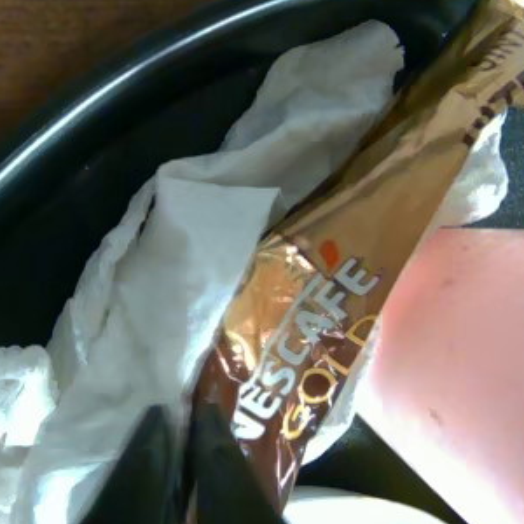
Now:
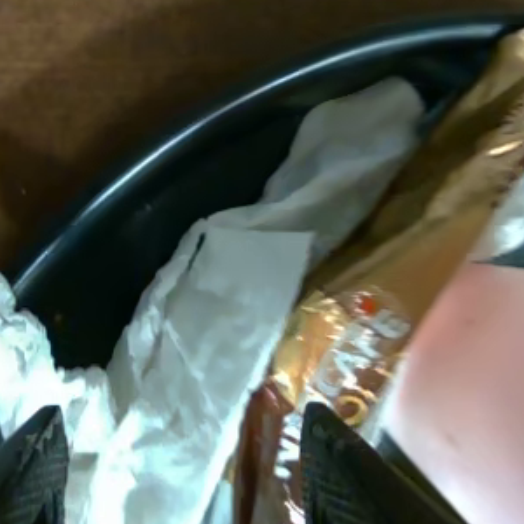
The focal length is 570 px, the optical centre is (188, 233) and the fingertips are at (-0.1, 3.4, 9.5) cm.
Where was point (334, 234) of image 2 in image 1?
[300, 193]
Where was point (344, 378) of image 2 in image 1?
[308, 343]
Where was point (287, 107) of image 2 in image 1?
[251, 52]
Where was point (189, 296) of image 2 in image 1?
[139, 261]
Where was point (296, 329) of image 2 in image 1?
[250, 279]
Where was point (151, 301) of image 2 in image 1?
[97, 270]
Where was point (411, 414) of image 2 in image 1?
[386, 390]
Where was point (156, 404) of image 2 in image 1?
[101, 383]
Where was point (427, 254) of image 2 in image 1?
[396, 195]
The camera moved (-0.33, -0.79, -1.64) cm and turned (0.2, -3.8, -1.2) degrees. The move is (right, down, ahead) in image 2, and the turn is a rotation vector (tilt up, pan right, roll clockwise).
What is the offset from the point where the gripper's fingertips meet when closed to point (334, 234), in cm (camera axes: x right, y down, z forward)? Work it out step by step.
Same point in image 1: (300, 193)
Lens distortion: small
Without the rotation = (300, 193) rotated by (-0.2, 3.8, 1.2) degrees = (341, 197)
Parallax in y = 197 - 234 = -37 px
Pixels from centre = 197 - 233 = -36 px
Depth = (focal length * move down - pixels from centre * move ahead) / parallax = (570 * (-0.79) - (-36) * (-1.64)) / (-37) = (-450.3 - 59.04) / (-37) = -509.34 / (-37) = 13.8 cm
Right of the camera = (x - centre x) * depth / focal length = (334 - 188) * 13.8 / 570 = 3.5 cm
Down from the camera = (y - centre y) * depth / focal length = (234 - 233) * 13.8 / 570 = 0.0 cm
Offset = (right, down, depth) - fingertips = (3.5, 0.0, 13.8) - (-0.1, 3.4, 9.5) = (3.6, -3.4, 4.3) cm
Would closing now pinch that exact spot? no
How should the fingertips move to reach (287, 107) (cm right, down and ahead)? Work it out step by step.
Same point in image 1: (251, 52)
Lens distortion: small
Without the rotation = (251, 52) rotated by (-0.2, 3.8, 1.2) degrees = (293, 54)
Parallax in y = 54 - 107 = -53 px
Pixels from centre = 54 - 233 = -179 px
Depth = (focal length * move down - pixels from centre * move ahead) / parallax = (570 * (-0.79) - (-179) * (-1.64)) / (-53) = (-450.3 - 293.56) / (-53) = -743.86 / (-53) = 14.0 cm
Right of the camera = (x - centre x) * depth / focal length = (287 - 188) * 14.0 / 570 = 2.4 cm
Down from the camera = (y - centre y) * depth / focal length = (107 - 233) * 14.0 / 570 = -3.1 cm
Offset = (right, down, depth) - fingertips = (2.4, -3.1, 14.0) - (-0.1, 3.4, 9.5) = (2.5, -6.5, 4.5) cm
Would closing now pinch that exact spot? no
